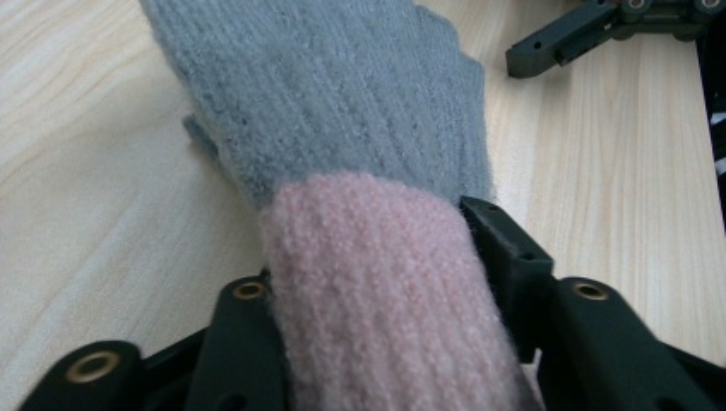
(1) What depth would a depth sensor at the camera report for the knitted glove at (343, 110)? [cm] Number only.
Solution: 8.6
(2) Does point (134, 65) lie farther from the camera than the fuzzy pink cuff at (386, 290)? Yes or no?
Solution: yes
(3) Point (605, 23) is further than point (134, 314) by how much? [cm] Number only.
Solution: 5.3
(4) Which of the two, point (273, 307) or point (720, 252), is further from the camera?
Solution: point (720, 252)
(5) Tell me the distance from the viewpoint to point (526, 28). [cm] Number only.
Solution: 19.7
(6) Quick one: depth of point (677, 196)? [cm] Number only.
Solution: 17.7
